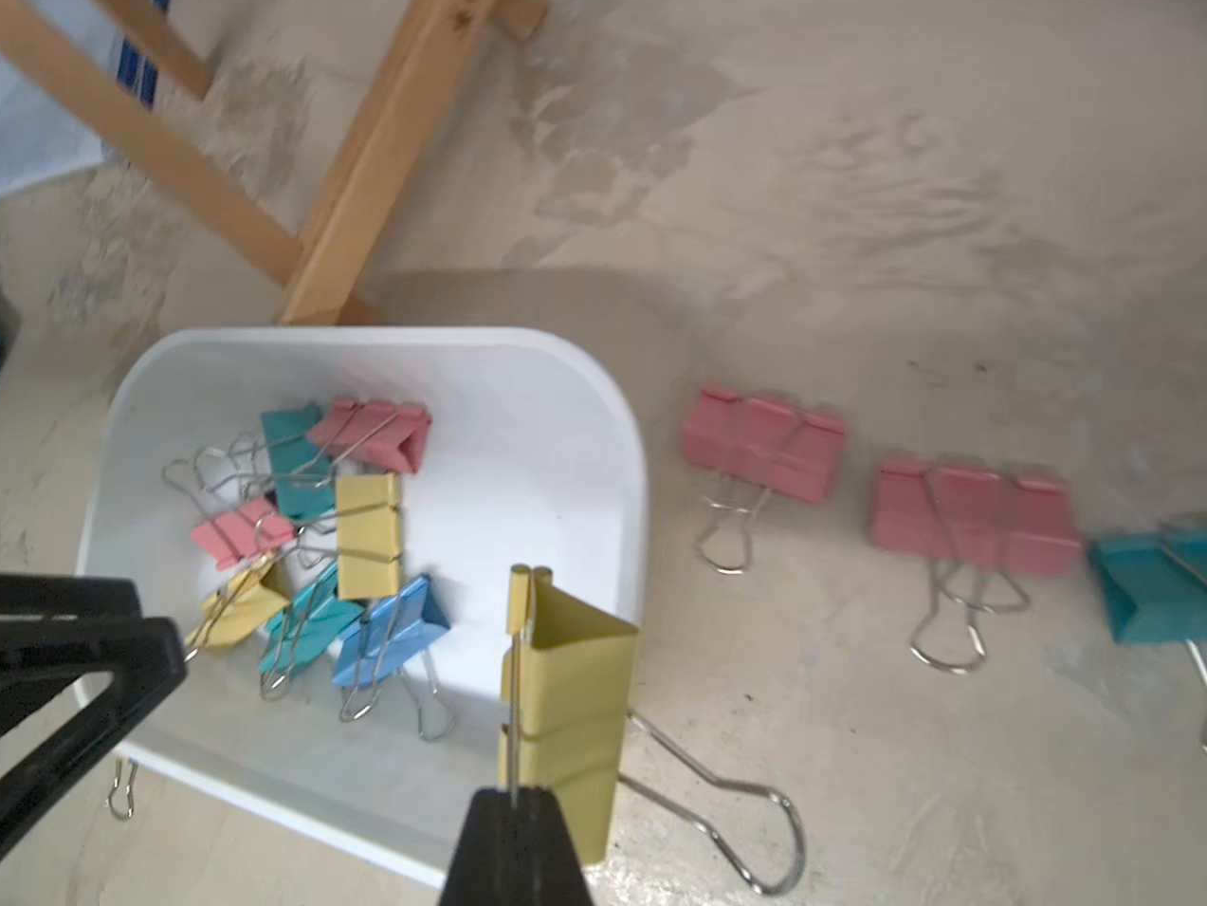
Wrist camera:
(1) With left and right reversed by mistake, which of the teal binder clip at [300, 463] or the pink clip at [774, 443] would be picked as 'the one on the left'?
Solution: The pink clip.
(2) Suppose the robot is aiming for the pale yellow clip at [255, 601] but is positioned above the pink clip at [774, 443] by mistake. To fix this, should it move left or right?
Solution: Left.
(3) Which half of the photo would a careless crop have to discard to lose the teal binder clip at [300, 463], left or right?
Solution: Left.
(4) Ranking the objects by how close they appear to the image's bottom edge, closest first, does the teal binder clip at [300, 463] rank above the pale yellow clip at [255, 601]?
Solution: No.
